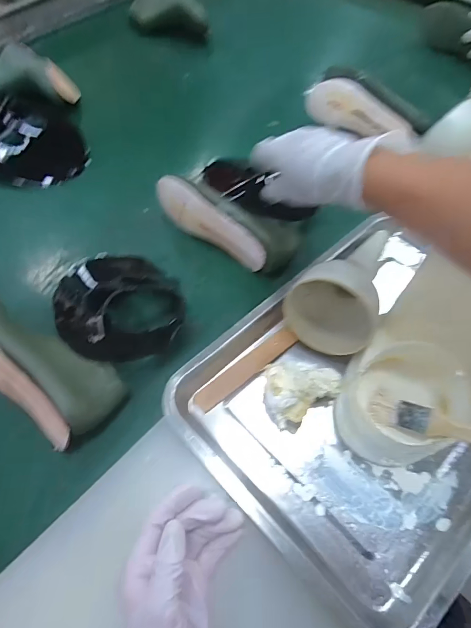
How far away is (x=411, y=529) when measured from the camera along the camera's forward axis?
32.2 cm

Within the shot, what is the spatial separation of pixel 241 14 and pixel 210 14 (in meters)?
0.067

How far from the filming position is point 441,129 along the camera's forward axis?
1.718 ft

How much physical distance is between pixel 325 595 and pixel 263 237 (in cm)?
38.5

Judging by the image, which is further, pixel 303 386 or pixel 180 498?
pixel 303 386

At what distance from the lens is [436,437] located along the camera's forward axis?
0.993 feet

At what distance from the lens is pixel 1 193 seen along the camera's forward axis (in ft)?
1.947

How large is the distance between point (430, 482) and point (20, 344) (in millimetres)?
432

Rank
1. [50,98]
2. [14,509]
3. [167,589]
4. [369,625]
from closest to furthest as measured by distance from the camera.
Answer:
[167,589], [369,625], [14,509], [50,98]

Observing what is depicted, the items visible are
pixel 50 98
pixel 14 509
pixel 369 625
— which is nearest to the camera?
pixel 369 625

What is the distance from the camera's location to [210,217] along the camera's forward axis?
526 millimetres

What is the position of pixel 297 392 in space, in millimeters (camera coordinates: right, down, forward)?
(57, 73, 351)

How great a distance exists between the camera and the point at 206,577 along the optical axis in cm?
29.4

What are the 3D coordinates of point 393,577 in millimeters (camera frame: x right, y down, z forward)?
(130, 218, 304)

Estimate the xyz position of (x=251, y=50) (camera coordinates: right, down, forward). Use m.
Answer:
(0.036, -0.587, 0.896)

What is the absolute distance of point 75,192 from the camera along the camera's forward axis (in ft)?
2.095

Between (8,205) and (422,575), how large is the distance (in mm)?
679

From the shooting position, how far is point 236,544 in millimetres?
307

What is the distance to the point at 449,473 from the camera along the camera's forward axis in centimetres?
34.8

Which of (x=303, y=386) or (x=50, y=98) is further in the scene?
(x=50, y=98)

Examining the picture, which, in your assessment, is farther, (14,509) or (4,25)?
(4,25)

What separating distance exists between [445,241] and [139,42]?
2.937 feet

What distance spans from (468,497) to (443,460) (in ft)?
0.115
